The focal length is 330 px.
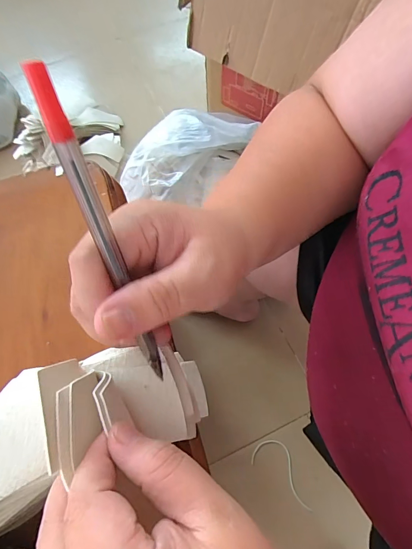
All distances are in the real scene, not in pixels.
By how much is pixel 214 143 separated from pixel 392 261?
1.701ft

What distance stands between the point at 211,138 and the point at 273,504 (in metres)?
0.683

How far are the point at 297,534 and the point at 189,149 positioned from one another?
2.349ft

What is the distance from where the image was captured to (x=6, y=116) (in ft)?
2.820

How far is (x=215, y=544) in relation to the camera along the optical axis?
122mm

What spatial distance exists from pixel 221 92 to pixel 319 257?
0.589 meters

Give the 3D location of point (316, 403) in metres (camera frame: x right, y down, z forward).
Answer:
(0.091, 0.106, 0.274)

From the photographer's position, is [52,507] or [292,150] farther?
[292,150]

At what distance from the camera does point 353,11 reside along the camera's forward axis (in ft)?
1.541

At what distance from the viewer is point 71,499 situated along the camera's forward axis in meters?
0.128

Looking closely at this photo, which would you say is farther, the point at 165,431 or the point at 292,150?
the point at 292,150

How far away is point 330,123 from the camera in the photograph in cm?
24.9

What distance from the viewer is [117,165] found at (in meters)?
0.814

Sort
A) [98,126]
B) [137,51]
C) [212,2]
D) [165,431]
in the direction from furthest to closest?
1. [137,51]
2. [98,126]
3. [212,2]
4. [165,431]

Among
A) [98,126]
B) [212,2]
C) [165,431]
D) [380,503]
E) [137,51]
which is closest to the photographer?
[165,431]

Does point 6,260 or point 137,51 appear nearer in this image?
point 6,260

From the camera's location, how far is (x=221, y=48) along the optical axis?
1.958 feet

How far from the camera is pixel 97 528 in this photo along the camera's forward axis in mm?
117

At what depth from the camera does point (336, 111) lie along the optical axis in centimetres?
25.1

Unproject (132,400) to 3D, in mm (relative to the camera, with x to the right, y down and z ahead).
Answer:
(-42, 72, 189)

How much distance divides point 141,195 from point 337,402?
0.472 meters

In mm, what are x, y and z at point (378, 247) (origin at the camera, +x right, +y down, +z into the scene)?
(102, -16, 198)
